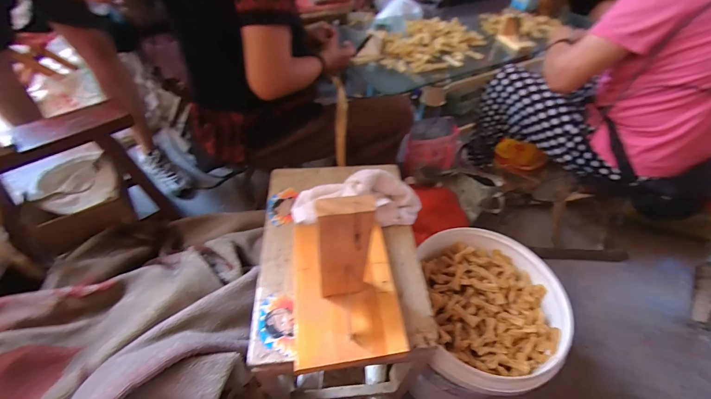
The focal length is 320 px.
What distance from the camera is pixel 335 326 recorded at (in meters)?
0.410

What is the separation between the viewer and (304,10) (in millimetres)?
1256

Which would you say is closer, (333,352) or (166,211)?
(333,352)

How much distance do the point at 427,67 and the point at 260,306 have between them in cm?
79.6

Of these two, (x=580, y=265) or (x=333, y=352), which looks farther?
(x=580, y=265)

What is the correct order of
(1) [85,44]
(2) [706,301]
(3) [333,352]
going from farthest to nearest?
(2) [706,301]
(1) [85,44]
(3) [333,352]

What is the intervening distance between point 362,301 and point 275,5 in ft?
1.724

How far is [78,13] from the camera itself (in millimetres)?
818

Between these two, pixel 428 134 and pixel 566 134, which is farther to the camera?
pixel 428 134

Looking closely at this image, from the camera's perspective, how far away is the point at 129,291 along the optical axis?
717 millimetres

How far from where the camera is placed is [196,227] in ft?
3.182

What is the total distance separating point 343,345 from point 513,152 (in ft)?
3.637

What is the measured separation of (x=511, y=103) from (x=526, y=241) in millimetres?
443

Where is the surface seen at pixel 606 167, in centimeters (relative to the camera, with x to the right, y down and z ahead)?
(63.9, -8.1, 80.8)

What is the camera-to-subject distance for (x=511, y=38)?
106.4 centimetres

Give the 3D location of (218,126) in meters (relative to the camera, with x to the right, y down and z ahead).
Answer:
(-0.308, -0.165, 0.710)

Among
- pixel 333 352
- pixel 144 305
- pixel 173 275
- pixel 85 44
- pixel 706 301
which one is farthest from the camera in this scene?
pixel 706 301

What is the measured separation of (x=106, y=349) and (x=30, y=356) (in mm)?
113

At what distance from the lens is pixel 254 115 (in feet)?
2.333

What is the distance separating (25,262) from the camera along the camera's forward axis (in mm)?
742

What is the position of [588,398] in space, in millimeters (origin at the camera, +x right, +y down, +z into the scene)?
(583, 497, 791)

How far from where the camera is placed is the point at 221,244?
0.808 meters

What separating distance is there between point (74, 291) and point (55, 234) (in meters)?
0.214
